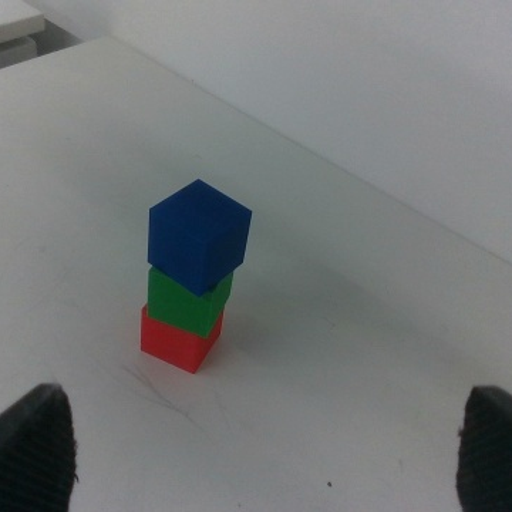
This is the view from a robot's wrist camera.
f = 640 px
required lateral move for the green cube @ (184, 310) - left
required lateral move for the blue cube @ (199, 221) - left
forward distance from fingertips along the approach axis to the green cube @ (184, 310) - 33.3 cm
